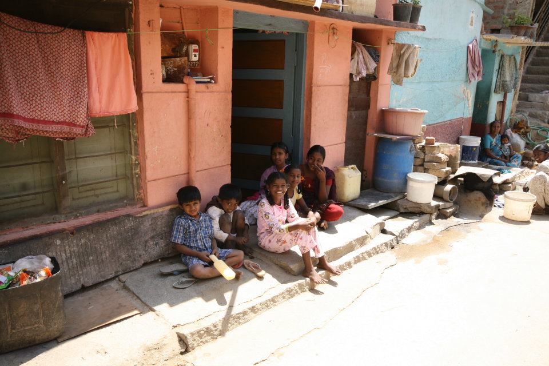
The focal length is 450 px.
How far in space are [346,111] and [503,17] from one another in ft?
32.1

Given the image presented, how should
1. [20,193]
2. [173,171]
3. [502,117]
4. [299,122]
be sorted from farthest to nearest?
1. [502,117]
2. [299,122]
3. [173,171]
4. [20,193]

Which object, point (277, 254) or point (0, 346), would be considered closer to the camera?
point (0, 346)

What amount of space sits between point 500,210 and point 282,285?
228 inches

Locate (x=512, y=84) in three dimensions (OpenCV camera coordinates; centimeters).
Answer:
(728, -300, 1375)

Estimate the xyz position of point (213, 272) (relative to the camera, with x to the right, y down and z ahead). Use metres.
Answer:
(-0.61, 0.90, 4.50)

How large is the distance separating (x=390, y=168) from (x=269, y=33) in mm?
3020

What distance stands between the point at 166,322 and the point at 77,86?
2202 mm

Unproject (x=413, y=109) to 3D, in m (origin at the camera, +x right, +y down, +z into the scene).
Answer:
(2.37, -1.26, 7.70)

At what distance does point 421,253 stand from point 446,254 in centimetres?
36

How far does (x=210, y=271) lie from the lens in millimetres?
4477

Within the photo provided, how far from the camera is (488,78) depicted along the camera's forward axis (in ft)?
43.3

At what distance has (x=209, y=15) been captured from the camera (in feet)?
16.5

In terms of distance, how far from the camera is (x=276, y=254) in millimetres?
5156

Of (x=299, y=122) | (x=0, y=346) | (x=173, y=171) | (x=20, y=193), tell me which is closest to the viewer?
(x=0, y=346)

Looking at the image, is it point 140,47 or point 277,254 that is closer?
point 140,47

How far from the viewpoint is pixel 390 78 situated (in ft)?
26.2

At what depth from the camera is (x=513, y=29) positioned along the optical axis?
13.3 metres

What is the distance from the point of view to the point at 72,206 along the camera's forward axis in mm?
4332

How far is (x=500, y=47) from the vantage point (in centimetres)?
1328

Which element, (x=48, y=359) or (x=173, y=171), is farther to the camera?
(x=173, y=171)

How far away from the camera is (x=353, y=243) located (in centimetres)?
591

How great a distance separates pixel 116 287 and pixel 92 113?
65.9 inches
